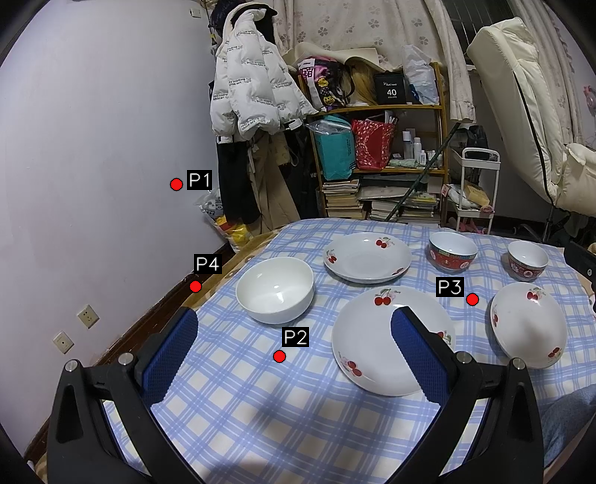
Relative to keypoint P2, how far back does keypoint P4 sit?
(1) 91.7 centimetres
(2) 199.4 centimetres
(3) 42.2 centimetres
1
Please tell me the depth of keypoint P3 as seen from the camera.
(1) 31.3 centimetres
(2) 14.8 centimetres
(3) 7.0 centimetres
1
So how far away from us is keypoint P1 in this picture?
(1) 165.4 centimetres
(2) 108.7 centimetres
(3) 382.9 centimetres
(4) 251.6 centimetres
2
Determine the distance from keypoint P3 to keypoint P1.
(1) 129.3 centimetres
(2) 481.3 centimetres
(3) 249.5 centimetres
1
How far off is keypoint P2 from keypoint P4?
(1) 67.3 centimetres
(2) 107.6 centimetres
2
